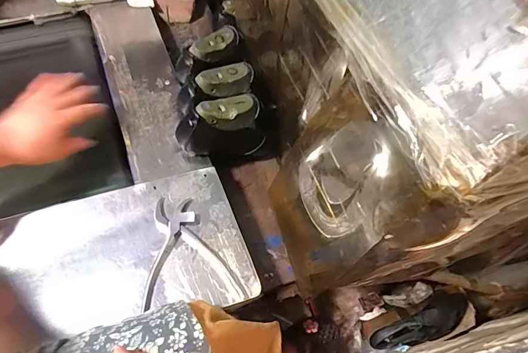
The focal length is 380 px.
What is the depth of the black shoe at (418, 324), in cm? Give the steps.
Edge pixels: (376, 349), (462, 294)
Real size across the view ~ 24.2 cm
Size in pixels = sqrt((462 - 376)**2 + (349 - 294)**2) = 102 px
Distance from the camera = focal length * real size / size in pixels = 380 * 24.2 / 102 = 90.2 cm
